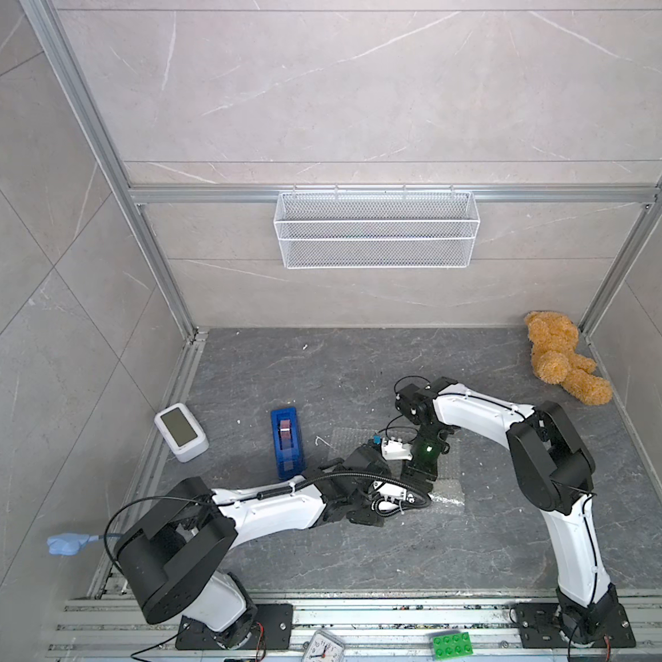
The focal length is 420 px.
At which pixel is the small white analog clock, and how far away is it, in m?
(323, 653), 0.708 m
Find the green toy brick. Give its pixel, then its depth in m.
(456, 645), 0.701 m
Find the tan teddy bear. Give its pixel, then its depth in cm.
(550, 353), 96.7 cm
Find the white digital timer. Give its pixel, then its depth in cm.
(181, 430), 96.6 cm
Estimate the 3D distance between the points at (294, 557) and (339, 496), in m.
0.28
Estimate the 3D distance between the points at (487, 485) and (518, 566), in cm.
16.9
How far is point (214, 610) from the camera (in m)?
0.58
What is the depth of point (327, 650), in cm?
71.3
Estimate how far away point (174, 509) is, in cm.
46.6
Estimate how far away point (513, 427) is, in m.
0.58
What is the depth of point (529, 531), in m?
0.87
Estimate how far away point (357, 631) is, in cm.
75.9
